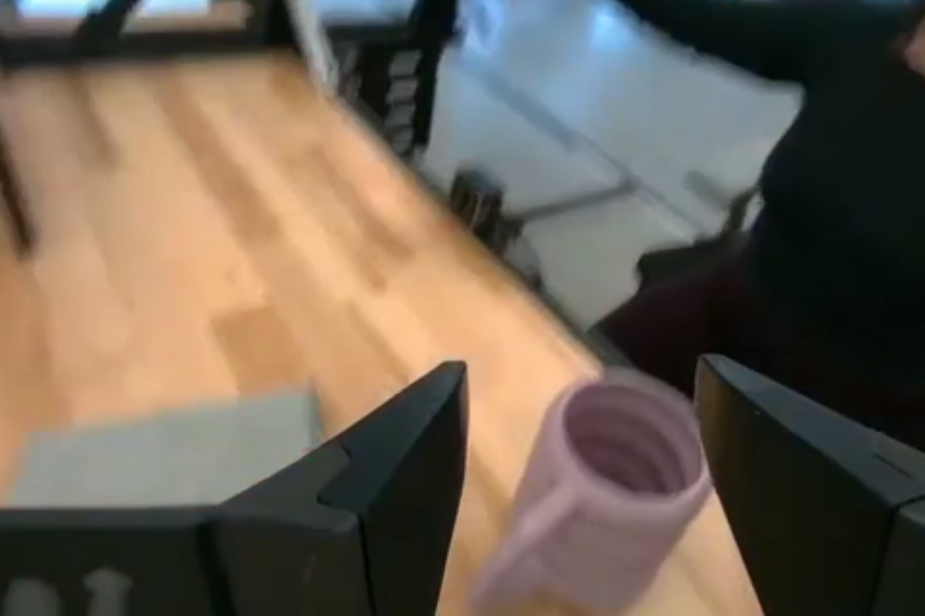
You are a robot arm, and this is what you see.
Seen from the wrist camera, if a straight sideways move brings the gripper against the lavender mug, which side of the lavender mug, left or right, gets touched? left
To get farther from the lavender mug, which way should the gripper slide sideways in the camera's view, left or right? left
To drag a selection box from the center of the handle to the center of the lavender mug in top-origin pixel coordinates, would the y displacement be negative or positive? negative
